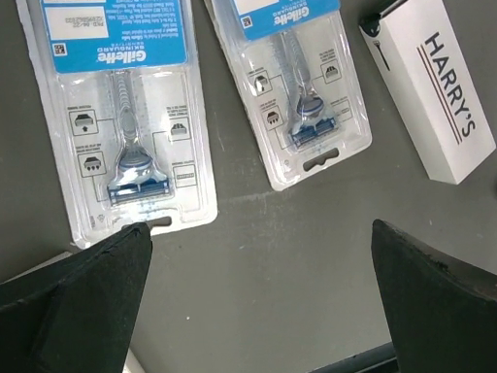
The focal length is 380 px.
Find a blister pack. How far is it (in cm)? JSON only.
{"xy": [107, 14], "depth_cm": 22.8}
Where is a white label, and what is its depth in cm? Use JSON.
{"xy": [68, 21], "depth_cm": 22.1}
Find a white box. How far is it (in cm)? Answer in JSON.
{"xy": [409, 35], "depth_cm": 29.4}
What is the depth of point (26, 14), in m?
0.228
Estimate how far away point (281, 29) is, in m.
0.269
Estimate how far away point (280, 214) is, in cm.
31.9
